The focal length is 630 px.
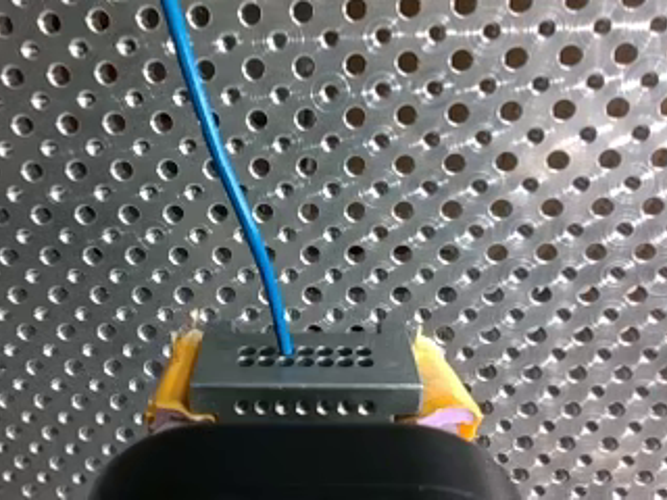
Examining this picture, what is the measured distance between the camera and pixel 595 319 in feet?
0.936

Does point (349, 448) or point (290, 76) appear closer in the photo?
point (349, 448)

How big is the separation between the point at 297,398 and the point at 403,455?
0.034 metres

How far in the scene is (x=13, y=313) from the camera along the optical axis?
0.295 m

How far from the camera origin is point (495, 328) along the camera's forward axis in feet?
0.955

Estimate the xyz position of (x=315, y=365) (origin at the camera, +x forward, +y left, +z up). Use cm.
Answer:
(11.5, 0.3, -2.1)

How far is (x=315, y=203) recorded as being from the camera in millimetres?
270

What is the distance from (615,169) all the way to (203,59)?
0.170m

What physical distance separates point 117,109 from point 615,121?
0.199m

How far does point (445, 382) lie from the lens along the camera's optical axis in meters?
0.119

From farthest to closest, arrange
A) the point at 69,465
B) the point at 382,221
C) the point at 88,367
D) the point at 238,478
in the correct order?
the point at 69,465 > the point at 88,367 > the point at 382,221 > the point at 238,478

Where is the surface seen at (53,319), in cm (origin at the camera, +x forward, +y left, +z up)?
(29.5, 13.5, -3.4)

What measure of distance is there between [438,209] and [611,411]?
5.27 inches

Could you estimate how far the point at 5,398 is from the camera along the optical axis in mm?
318

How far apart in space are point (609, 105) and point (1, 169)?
0.832 feet

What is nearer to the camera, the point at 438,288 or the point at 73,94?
the point at 73,94

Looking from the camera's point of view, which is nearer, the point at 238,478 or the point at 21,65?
the point at 238,478

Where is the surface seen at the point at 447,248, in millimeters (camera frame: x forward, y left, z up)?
(281, -50, 0)

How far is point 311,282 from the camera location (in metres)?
0.283

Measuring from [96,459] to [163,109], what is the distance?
0.193 m

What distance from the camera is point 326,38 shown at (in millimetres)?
248

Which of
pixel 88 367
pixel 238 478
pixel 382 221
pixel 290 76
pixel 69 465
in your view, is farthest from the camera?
pixel 69 465

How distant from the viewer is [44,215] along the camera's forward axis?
27.9 centimetres
